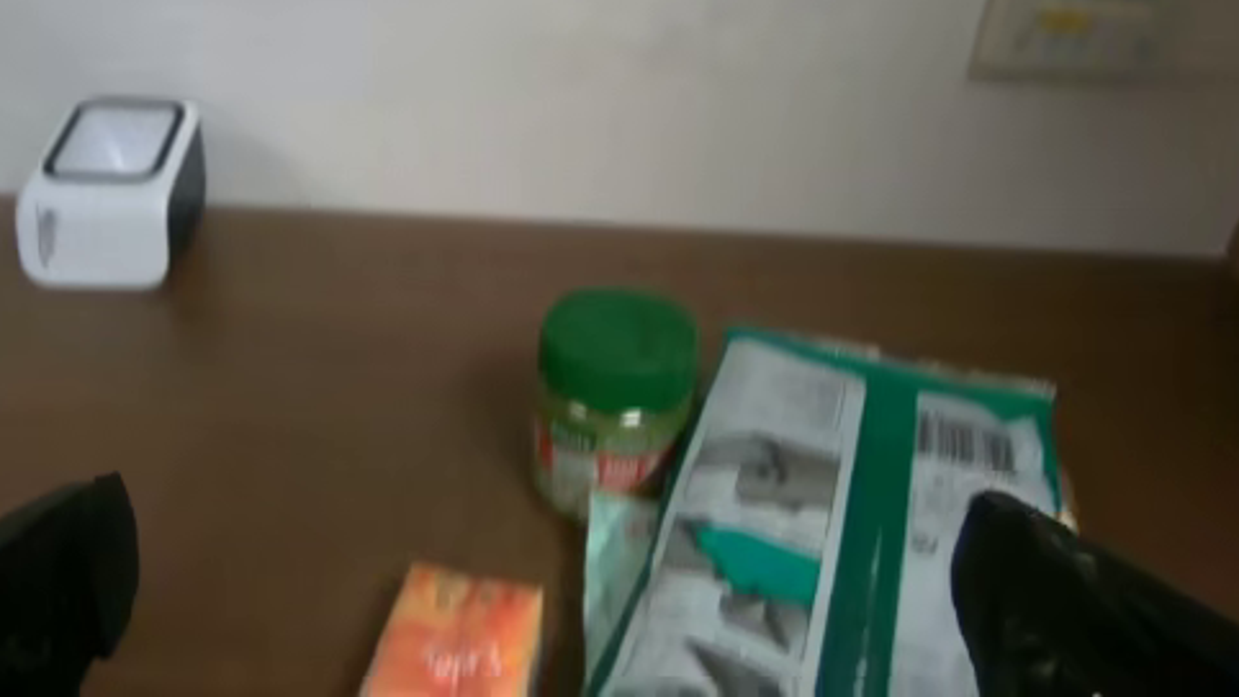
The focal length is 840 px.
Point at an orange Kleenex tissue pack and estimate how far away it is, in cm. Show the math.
Position in the image: (461, 631)
Edge pixels: (383, 628), (536, 651)
Size in the image = √((536 − 383)² + (651 − 628)²) = 155 px
Physical size ≈ 5.0 cm
Depth = focal length × physical size ÷ size in the image = 840 × 5.0 ÷ 155 = 27.1 cm
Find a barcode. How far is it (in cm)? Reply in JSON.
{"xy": [957, 441], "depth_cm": 32.4}
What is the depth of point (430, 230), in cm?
61.9
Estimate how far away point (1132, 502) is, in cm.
38.9
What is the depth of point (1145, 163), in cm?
61.6
